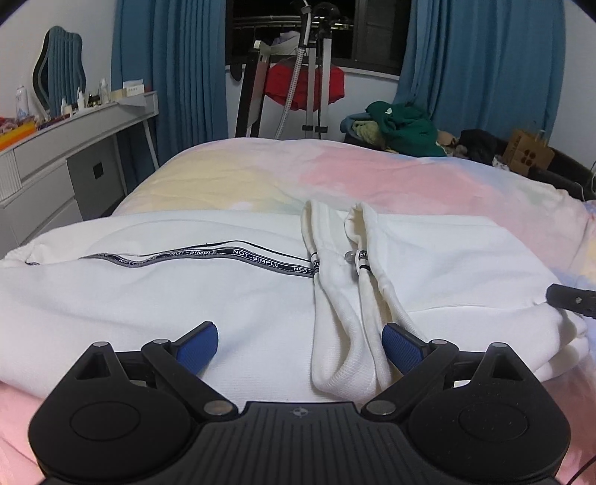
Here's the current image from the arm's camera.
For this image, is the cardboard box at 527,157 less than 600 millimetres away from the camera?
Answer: no
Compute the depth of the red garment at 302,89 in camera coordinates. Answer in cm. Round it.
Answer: approximately 117 centimetres
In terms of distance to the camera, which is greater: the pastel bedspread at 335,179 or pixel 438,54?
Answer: pixel 438,54
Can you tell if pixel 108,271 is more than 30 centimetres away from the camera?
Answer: no
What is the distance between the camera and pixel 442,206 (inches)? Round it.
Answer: approximately 18 inches
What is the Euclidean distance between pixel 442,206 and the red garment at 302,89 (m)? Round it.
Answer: approximately 1.05 metres
